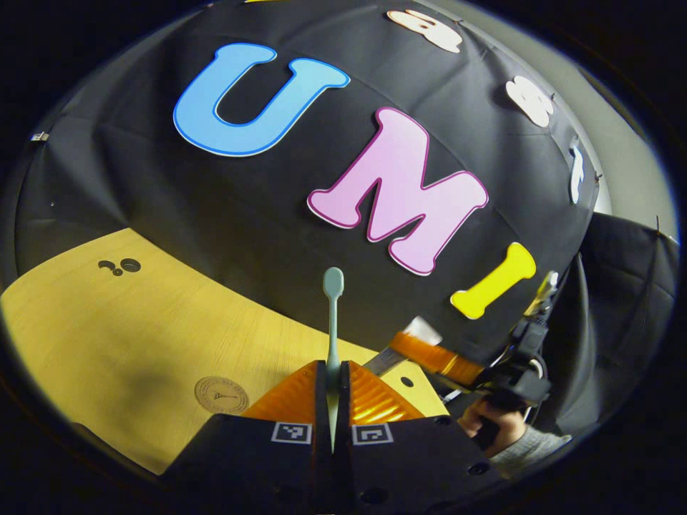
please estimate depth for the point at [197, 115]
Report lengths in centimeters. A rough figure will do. roughly 31 centimeters
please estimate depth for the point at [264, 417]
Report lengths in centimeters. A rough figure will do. roughly 7 centimeters
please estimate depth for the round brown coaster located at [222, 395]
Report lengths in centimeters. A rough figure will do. roughly 28 centimeters
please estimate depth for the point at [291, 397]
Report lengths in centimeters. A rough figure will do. roughly 9 centimeters
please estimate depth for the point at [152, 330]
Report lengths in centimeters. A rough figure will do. roughly 29 centimeters
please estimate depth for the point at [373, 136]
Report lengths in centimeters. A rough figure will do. roughly 40 centimeters
